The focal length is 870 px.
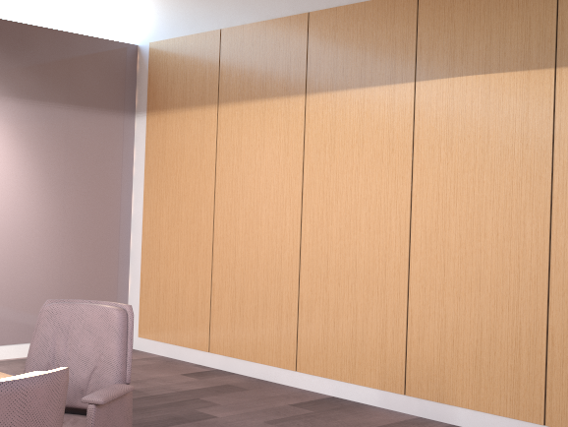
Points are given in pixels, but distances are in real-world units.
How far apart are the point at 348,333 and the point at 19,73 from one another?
3790 mm

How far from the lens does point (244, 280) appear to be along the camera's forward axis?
752cm

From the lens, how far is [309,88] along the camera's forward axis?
704 cm

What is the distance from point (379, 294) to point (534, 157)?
1566mm

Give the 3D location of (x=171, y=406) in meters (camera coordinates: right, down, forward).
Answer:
(-0.80, 1.37, 6.21)

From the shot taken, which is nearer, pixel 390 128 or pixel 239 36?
pixel 390 128

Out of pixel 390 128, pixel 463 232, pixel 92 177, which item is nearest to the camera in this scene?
pixel 463 232

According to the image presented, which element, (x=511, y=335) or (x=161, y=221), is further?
(x=161, y=221)

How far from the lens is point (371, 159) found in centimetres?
656

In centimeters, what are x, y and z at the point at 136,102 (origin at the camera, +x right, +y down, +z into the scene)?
(-149, -111, 873)

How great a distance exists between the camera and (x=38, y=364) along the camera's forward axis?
4.05 meters

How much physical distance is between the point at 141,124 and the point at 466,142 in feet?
12.5

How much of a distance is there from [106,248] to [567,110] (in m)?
4.77

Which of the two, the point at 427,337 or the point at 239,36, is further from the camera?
the point at 239,36

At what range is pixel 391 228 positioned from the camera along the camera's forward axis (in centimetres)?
642

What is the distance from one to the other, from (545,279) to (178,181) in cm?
382

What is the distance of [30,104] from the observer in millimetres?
7906

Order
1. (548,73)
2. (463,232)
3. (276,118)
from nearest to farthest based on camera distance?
(548,73) → (463,232) → (276,118)

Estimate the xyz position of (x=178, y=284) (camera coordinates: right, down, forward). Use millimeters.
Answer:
(-991, 667, 8163)

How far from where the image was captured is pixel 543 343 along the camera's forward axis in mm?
5549

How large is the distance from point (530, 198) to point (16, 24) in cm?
481

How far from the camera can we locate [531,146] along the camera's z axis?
18.5ft

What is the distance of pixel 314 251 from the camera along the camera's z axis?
6.95 metres
